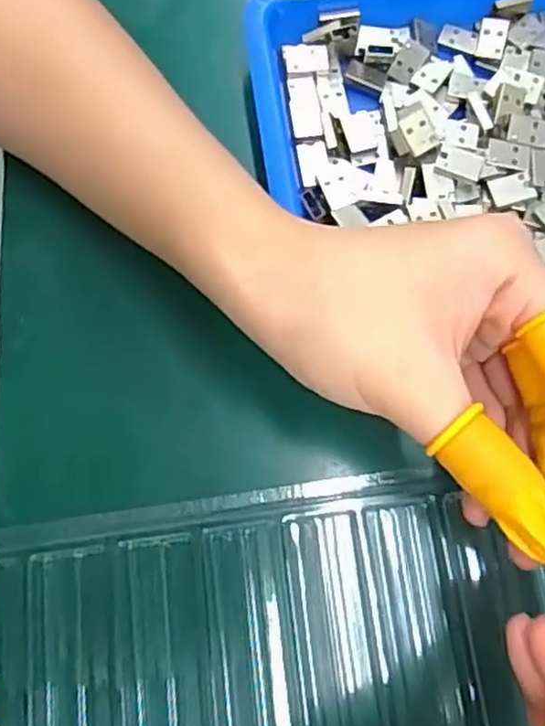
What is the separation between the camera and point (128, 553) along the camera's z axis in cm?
24.7

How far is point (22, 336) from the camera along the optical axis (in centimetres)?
26.9

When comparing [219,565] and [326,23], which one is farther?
[326,23]

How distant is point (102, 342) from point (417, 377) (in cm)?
14.4

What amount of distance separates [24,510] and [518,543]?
0.553ft

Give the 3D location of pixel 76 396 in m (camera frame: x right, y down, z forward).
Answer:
(-0.074, 0.011, 0.268)

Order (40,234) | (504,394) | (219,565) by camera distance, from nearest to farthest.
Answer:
(504,394), (219,565), (40,234)

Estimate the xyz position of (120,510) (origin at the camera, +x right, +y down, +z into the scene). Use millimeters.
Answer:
(-53, 51, 253)

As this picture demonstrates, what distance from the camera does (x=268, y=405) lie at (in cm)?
27.3

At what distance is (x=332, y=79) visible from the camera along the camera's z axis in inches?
11.25

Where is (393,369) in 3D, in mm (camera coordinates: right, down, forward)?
(32, 1, 176)

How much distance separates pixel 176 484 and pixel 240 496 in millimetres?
24

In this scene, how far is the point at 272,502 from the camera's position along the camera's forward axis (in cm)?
25.3

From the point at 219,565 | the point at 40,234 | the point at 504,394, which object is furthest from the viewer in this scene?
the point at 40,234

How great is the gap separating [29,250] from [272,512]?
0.14 m

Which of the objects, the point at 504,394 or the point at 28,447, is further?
the point at 28,447

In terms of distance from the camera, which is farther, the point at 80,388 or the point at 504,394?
the point at 80,388

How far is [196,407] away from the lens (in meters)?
0.27

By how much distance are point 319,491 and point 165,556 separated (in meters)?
0.06

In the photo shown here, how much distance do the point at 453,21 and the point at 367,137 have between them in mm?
72

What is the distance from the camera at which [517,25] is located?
0.28 meters

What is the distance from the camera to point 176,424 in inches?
10.61

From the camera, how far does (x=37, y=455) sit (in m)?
0.26
